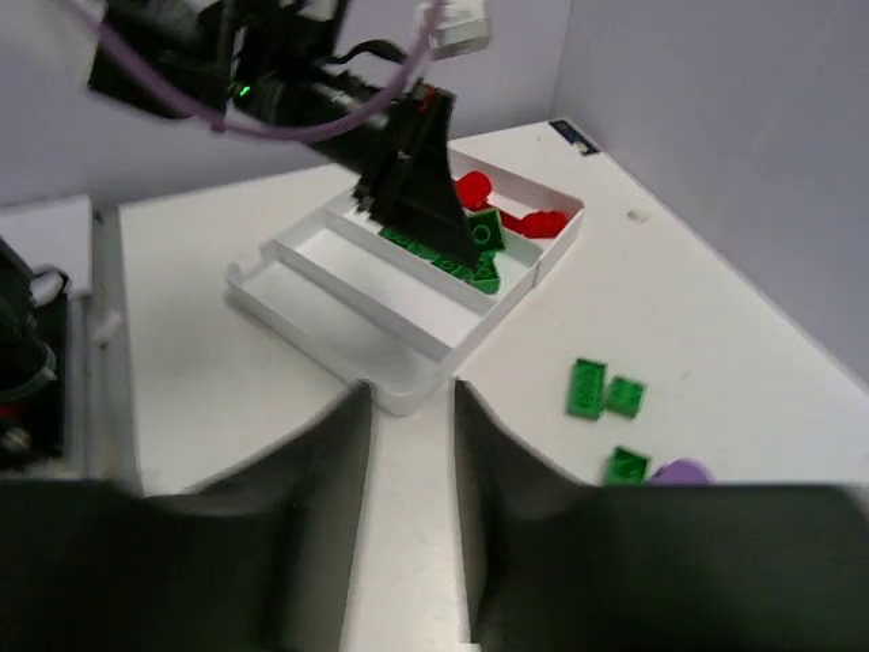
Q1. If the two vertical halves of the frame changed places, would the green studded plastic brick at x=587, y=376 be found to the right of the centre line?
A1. no

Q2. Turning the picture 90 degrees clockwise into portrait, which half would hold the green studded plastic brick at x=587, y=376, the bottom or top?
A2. bottom

